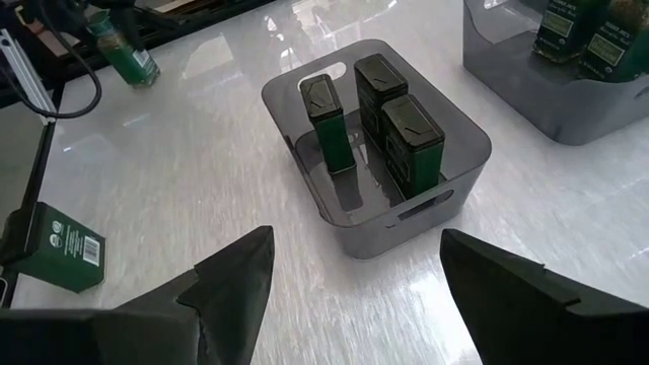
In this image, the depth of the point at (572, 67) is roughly 0.373 m.
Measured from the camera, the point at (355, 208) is 0.327 m away.
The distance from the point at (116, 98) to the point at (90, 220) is 0.249 m.
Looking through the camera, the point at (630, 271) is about 0.250 m away.
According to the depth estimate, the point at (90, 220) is 0.391 m from the camera.
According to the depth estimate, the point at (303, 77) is 0.347 m from the camera.
